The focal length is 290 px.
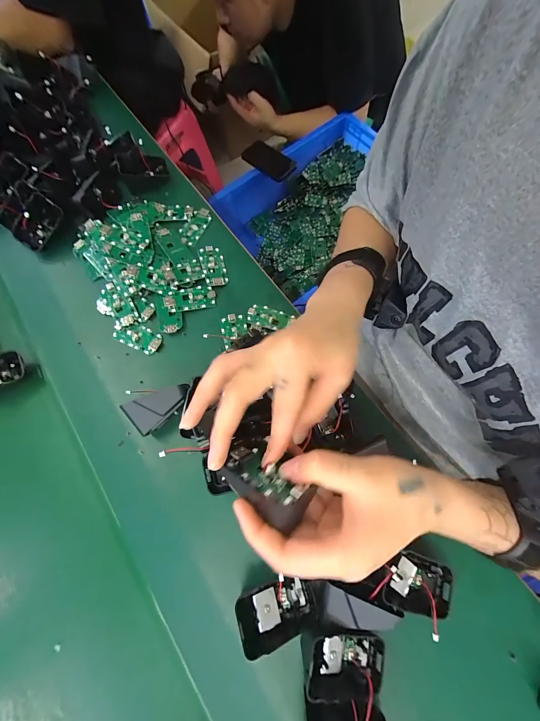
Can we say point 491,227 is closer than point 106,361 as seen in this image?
Yes

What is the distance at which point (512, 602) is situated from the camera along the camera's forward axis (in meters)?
0.285

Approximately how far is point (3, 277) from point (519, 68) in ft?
1.857

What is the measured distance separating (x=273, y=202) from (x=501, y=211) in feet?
2.702

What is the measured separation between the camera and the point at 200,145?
103.3cm

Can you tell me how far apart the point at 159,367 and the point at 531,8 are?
386 mm

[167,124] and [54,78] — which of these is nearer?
[54,78]

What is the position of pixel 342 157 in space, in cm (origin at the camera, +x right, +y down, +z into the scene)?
(22.1, -61.6, 88.4)

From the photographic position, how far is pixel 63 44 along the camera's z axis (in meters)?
0.595

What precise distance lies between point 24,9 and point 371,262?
2.660 feet

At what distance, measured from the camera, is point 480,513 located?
202 mm

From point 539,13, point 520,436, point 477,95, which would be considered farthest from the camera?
point 520,436

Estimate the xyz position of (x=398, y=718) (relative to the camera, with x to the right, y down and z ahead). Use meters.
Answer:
(0.114, 0.320, 0.260)

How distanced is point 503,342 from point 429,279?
0.073 m

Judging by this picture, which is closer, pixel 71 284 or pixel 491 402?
pixel 491 402

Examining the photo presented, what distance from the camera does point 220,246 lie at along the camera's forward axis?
410 millimetres

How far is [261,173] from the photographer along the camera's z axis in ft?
2.624

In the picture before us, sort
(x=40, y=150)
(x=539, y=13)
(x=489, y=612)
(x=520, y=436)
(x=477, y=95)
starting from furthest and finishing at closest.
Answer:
(x=40, y=150) → (x=489, y=612) → (x=520, y=436) → (x=477, y=95) → (x=539, y=13)

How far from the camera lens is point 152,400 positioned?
302 mm

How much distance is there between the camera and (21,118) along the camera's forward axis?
0.412 m

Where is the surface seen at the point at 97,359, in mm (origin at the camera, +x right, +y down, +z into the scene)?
(-213, -1, 359)

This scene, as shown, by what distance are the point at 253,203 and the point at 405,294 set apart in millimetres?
723

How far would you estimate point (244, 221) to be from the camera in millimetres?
895
